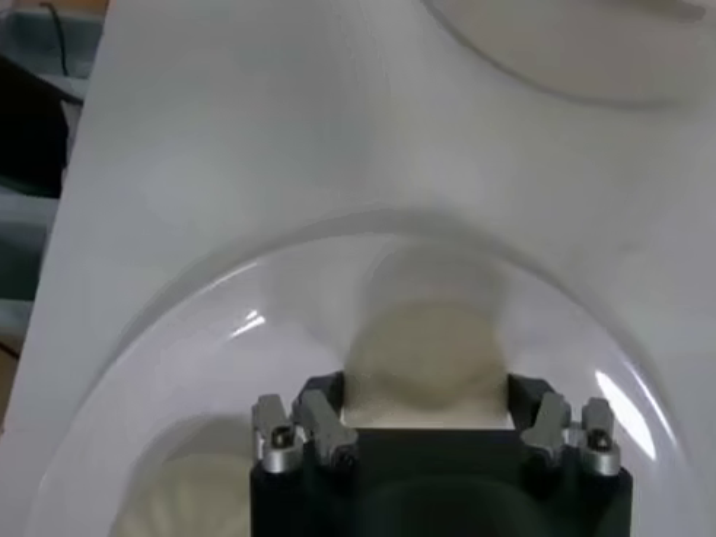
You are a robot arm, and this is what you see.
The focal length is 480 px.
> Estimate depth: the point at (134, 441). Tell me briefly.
About 0.24 m from the camera.
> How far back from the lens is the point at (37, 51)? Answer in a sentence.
I'd estimate 0.93 m.
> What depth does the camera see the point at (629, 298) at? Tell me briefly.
Close to 0.27 m.
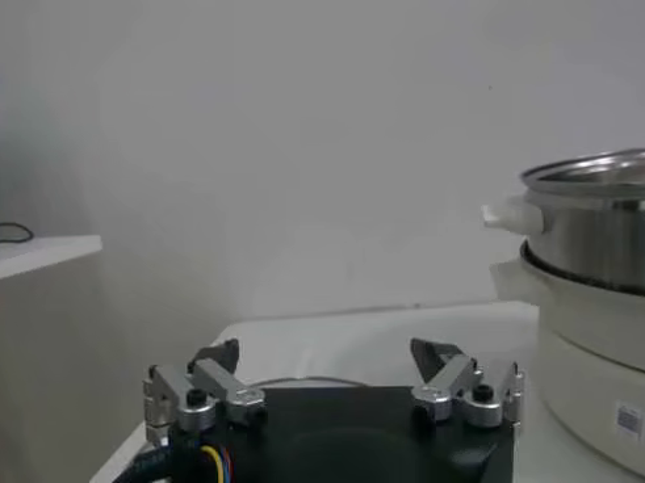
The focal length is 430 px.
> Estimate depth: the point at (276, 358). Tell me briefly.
About 0.60 m from the camera.
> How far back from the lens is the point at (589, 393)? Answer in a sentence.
I'd estimate 0.34 m.
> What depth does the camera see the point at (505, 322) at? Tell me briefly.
Close to 0.62 m.
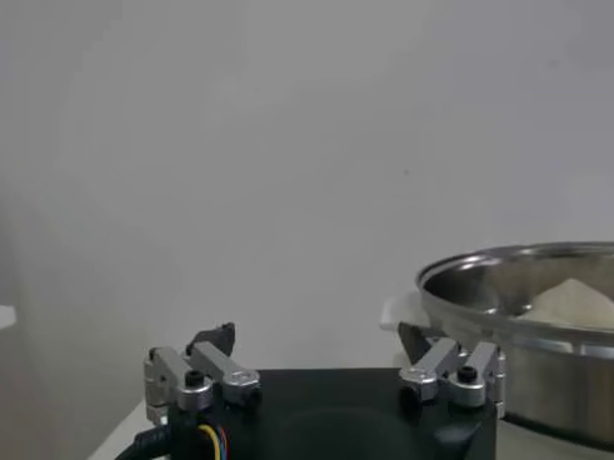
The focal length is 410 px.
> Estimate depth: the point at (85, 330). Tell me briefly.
About 0.75 m from the camera.
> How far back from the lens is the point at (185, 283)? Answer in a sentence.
I'd estimate 0.72 m.
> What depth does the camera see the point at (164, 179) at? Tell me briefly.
Close to 0.70 m.
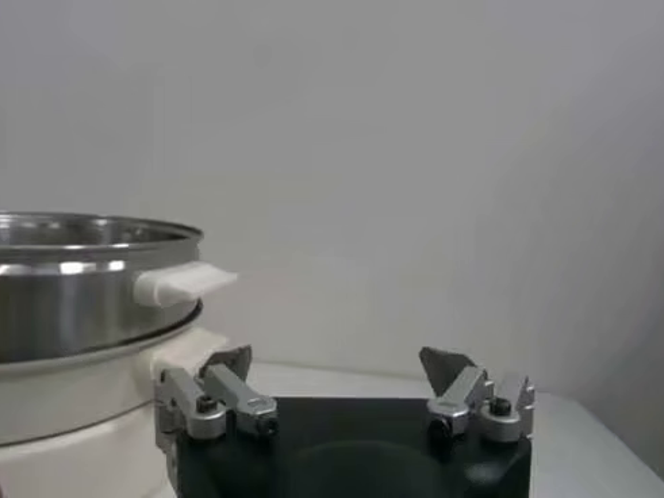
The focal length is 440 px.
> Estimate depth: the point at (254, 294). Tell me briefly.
About 0.67 m from the camera.
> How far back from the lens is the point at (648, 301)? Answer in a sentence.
I'd estimate 0.62 m.
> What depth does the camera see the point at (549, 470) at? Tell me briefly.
Close to 0.50 m.
